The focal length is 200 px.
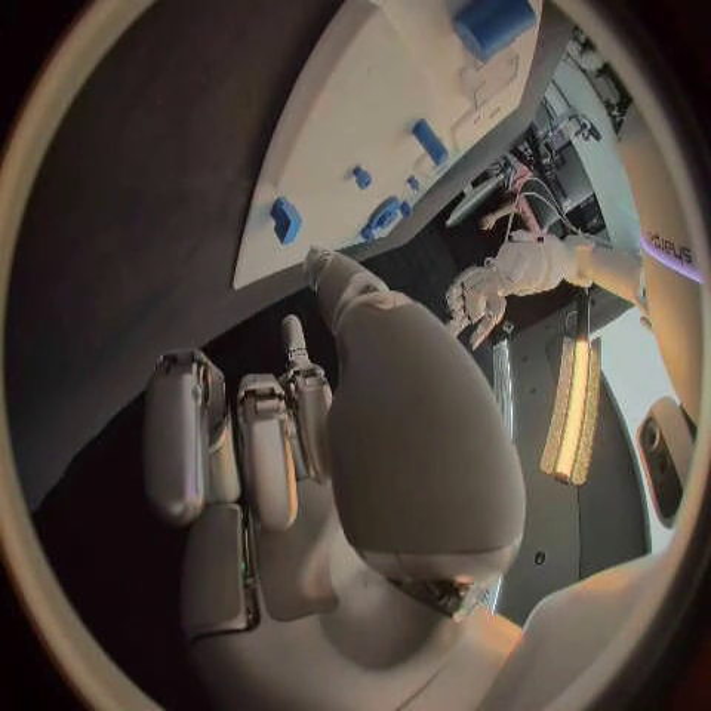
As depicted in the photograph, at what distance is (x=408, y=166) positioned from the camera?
0.208 meters

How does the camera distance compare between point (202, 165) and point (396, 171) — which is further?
point (396, 171)

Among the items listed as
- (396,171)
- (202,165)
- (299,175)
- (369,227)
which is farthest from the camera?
(369,227)

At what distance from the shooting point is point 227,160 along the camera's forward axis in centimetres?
8.1

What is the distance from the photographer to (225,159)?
0.262 ft

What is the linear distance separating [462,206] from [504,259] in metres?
1.435

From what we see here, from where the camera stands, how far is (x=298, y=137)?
8.3 centimetres

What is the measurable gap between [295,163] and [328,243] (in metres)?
0.181

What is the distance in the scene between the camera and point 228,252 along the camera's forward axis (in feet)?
0.488

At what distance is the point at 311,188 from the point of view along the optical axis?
136 millimetres

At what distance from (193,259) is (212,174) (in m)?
0.062

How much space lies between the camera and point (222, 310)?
0.718 feet

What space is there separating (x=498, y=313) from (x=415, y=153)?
0.287m

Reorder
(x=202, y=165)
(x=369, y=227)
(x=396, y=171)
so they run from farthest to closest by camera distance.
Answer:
(x=369, y=227) > (x=396, y=171) > (x=202, y=165)

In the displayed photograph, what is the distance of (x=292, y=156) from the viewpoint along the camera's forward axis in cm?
9.3

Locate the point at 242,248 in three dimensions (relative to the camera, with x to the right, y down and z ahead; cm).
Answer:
(-9.2, -7.4, 14.9)

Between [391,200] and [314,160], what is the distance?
202mm

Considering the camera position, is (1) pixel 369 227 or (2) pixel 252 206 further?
(1) pixel 369 227

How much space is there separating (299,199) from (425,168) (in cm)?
21.3

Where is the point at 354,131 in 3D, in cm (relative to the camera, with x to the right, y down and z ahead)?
(0.4, -12.2, 10.3)

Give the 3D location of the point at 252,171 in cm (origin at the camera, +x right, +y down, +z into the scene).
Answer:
(-6.3, -9.7, 10.1)

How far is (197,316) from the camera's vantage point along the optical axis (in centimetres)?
18.2

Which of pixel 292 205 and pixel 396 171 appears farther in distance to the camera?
pixel 396 171
